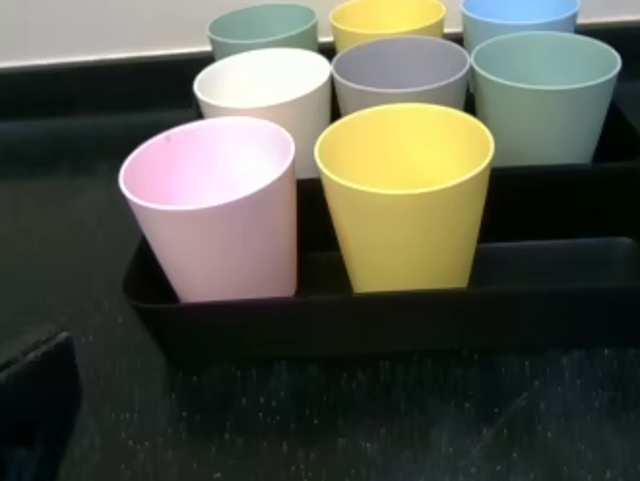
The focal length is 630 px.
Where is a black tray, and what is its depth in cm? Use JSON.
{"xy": [604, 258], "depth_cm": 32.7}
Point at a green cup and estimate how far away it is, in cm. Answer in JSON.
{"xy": [547, 68], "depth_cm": 35.9}
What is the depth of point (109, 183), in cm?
43.3
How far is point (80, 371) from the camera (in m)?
0.30
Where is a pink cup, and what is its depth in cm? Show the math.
Position in the image: (208, 181)
Endpoints: (203, 120), (214, 300)
Size in the image = √((214 - 203)² + (300 - 120)²) = 180 px
True size ≈ 8.2 cm
Distance from the camera = focal length × true size / size in the image = 630 × 8.2 / 180 = 28.7 cm
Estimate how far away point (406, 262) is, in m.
0.27
